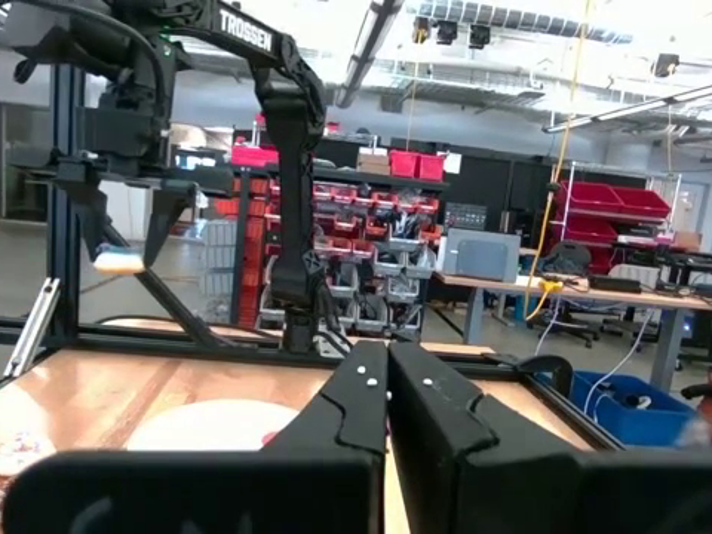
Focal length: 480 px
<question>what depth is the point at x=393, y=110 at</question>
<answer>About 5107 millimeters</answer>
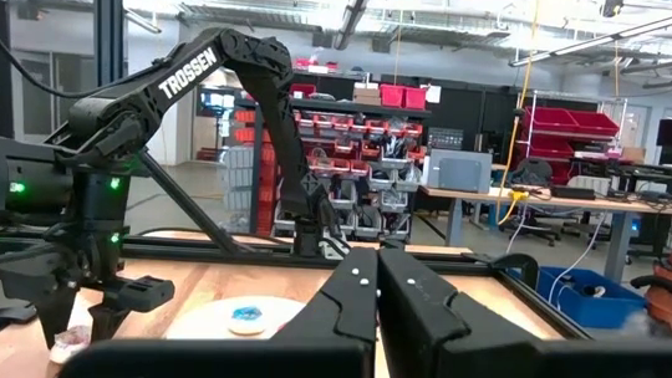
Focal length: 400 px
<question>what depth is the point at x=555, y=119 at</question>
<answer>About 3301 millimeters</answer>
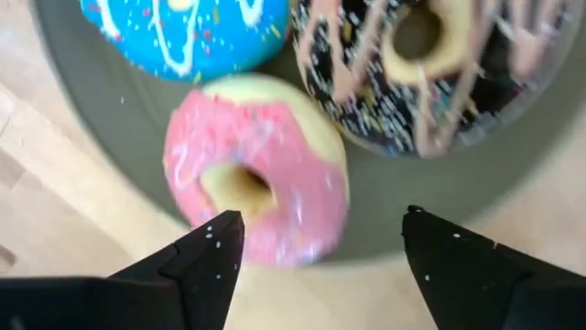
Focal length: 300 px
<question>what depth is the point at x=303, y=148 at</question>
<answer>About 113 millimeters</answer>
